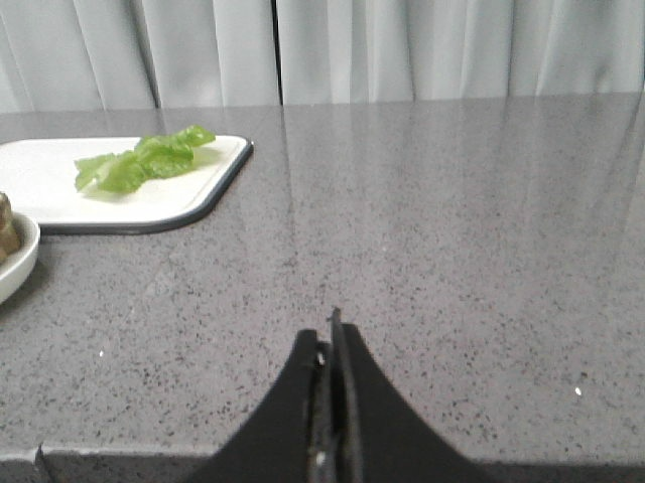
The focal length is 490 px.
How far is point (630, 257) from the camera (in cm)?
31.5
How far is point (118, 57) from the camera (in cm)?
74.7
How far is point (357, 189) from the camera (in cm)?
43.8
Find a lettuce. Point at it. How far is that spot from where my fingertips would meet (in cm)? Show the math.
Where the fingertips would meet: at (332, 365), depth ≈ 11.7 cm
Lettuce: at (159, 156), depth ≈ 47.9 cm
Forward = object depth - fingertip depth = 47.9 - 11.7 = 36.2 cm
Right of the fingertips ≈ -15.6 cm
Down from the fingertips ≈ -10.2 cm
Straight-line distance = √(forward² + right² + down²) = √(36.2² + (-15.6)² + (-10.2)²) = 40.7 cm
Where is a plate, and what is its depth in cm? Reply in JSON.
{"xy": [18, 264], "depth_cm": 29.7}
